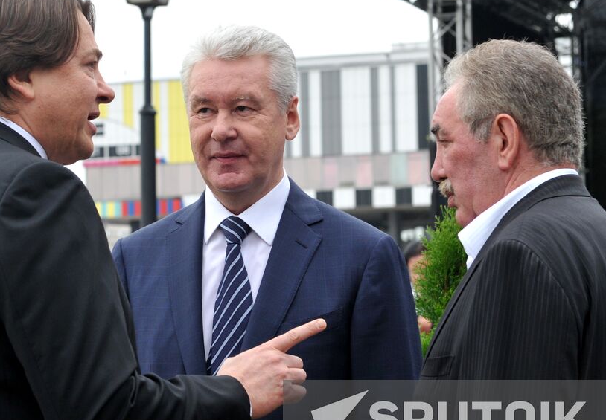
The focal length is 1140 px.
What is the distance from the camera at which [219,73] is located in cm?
264

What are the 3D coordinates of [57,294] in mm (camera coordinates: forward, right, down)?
(1708, -370, 127)

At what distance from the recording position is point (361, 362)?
2512 millimetres

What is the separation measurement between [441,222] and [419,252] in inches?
114

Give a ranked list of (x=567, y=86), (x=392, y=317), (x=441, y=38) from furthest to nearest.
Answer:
(x=441, y=38) > (x=392, y=317) > (x=567, y=86)

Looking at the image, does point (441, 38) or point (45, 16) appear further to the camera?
point (441, 38)

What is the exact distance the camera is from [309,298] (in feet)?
8.39

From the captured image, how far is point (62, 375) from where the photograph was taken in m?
1.70

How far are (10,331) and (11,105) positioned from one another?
0.42m

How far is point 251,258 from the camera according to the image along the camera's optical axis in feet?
8.76

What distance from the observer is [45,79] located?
6.24ft

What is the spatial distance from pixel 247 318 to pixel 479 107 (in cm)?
79

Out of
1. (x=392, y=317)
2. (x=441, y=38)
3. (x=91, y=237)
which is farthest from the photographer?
(x=441, y=38)

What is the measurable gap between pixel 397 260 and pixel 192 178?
53.8 metres

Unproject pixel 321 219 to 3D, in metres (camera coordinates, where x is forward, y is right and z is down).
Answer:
(2.68, 0.04, 0.02)

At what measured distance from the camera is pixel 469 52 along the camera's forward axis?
215cm

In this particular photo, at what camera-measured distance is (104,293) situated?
1768mm

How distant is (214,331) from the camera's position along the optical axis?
259 centimetres

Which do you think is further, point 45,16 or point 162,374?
point 162,374

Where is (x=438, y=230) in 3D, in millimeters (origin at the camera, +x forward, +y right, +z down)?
(3104, 364, 54)

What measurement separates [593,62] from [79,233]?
15064 mm

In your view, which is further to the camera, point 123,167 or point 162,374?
point 123,167

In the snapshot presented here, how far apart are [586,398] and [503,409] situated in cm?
14
